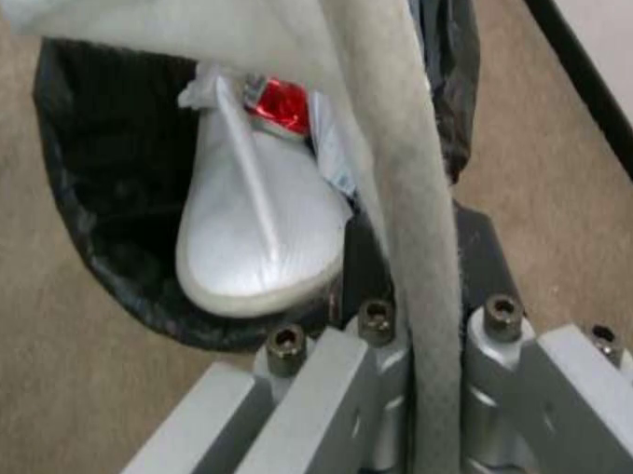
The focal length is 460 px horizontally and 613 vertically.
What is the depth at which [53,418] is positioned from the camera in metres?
0.51

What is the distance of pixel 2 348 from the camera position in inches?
20.77

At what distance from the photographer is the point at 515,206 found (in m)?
0.74

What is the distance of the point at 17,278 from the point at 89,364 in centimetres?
11.3

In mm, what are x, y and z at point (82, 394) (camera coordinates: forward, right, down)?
(526, -247, 126)

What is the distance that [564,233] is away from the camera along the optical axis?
2.431 feet

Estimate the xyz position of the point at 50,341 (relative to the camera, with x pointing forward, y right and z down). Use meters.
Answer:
(0.539, -0.287, 0.085)

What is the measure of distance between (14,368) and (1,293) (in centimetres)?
6.8

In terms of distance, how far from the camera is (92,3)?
0.09 meters

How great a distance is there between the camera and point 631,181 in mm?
817

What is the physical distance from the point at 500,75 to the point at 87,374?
767 mm

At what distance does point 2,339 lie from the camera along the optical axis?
53.1cm

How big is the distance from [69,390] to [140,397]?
7.0 cm

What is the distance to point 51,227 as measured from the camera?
58.4 centimetres

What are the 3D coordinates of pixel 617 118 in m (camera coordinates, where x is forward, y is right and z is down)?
(0.820, 0.590, -0.173)

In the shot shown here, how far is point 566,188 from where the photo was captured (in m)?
0.78

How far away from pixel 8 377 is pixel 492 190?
0.68 metres

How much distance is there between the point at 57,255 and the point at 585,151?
87.1cm
